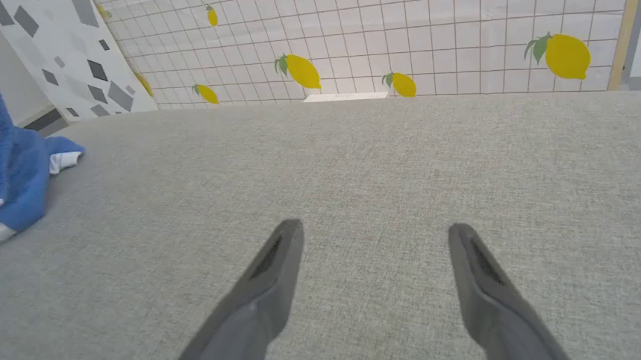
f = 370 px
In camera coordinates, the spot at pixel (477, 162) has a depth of 0.22 m.
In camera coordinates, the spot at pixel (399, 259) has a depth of 0.17 m.
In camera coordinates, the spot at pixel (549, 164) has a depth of 0.20 m.
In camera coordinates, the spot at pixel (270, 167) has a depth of 0.28 m.
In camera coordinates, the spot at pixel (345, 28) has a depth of 0.83 m.
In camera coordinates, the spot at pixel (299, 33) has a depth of 0.89 m.
